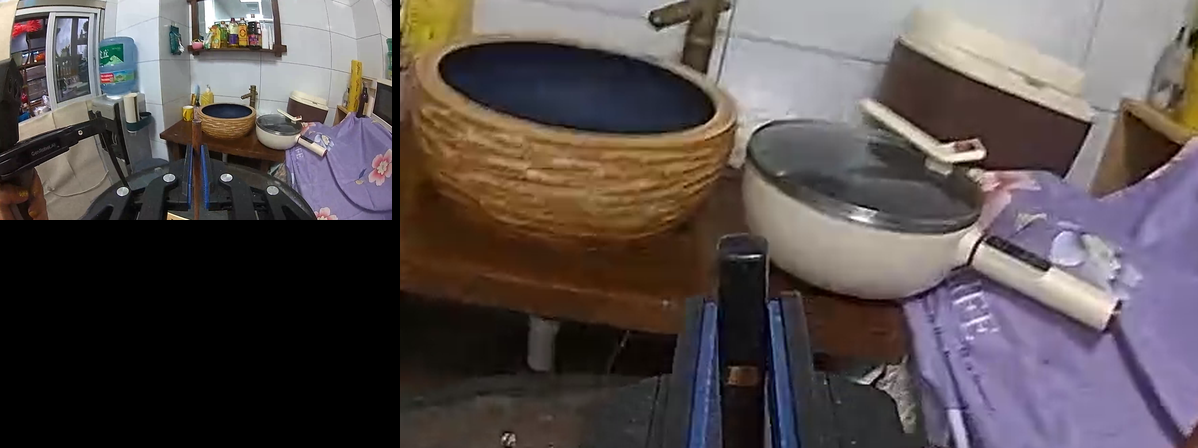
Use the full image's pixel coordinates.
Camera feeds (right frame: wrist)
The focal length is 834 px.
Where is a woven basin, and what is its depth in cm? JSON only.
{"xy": [574, 143], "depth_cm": 80.0}
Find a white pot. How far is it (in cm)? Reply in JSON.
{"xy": [856, 236], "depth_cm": 85.0}
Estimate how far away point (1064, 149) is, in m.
1.104
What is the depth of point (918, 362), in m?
0.869
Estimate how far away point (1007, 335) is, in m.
0.877
